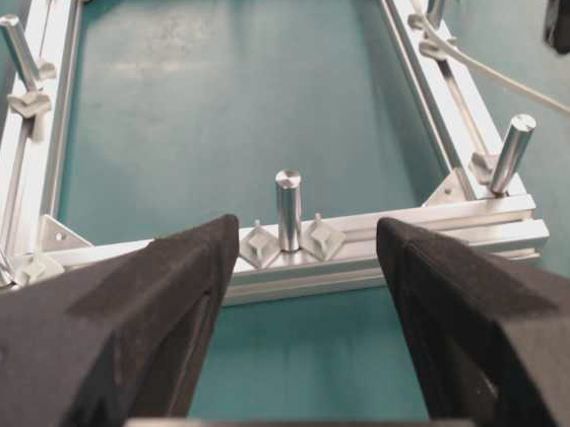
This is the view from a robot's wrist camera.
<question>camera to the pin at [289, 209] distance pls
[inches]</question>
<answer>12.5</answer>
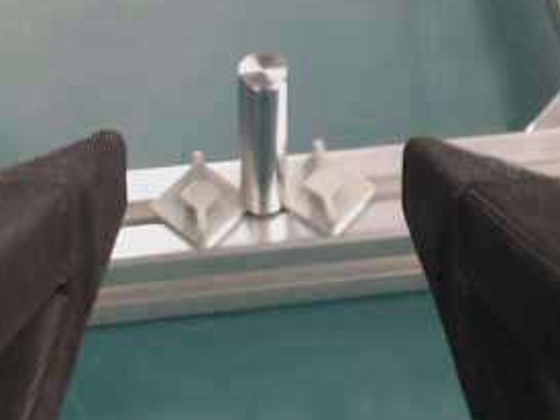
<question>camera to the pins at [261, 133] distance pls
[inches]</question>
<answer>12.6</answer>
